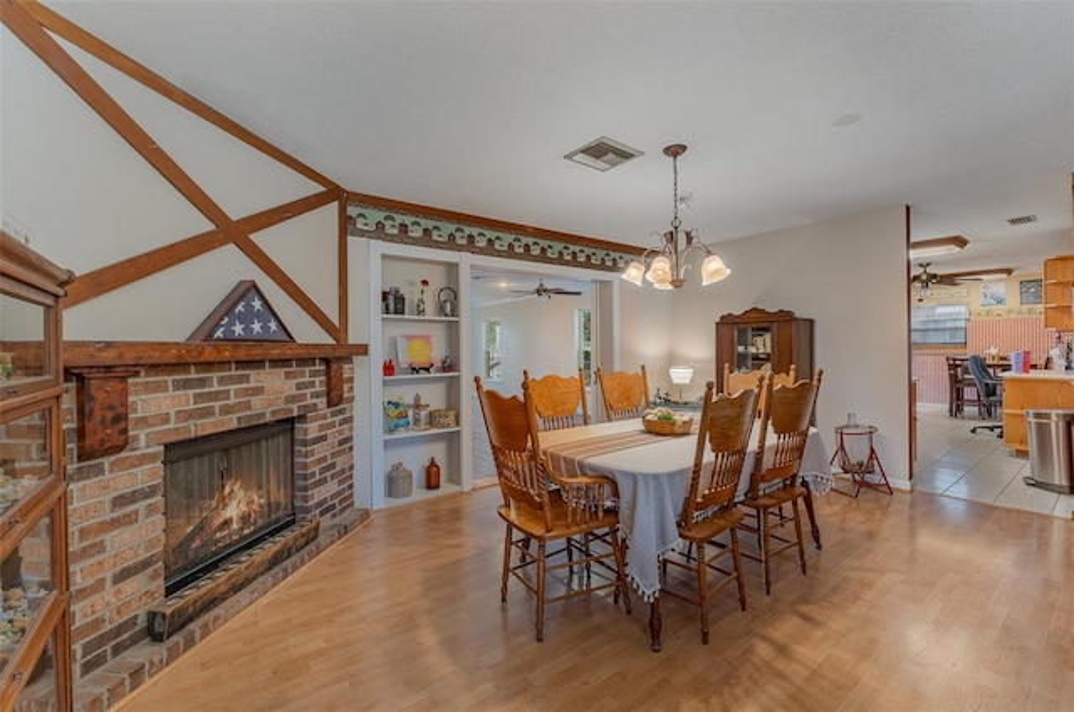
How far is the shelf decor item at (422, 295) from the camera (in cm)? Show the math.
Edges: (423, 278), (420, 316)
Actual size ≈ 31.5 cm
Apparent size = √((423 - 420)² + (316 - 278)²) = 38 px
Focal length ≈ 500 px
Distance = focal length × actual size / apparent size = 500 × 31.5 / 38 = 414.5 cm
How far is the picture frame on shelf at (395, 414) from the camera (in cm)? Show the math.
Edges: (397, 396), (397, 430)
Actual size ≈ 26.8 cm
Apparent size = 430 - 396 = 34 px
Distance = focal length × actual size / apparent size = 500 × 26.8 / 34 = 394.1 cm
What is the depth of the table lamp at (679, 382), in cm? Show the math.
Edges: (681, 365), (681, 402)
Actual size ≈ 39.3 cm
Apparent size = 402 - 365 = 37 px
Distance = focal length × actual size / apparent size = 500 × 39.3 / 37 = 531.1 cm
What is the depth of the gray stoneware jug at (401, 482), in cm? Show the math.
Edges: (400, 461), (400, 499)
Actual size ≈ 29.5 cm
Apparent size = 499 - 461 = 38 px
Distance = focal length × actual size / apparent size = 500 × 29.5 / 38 = 388.2 cm
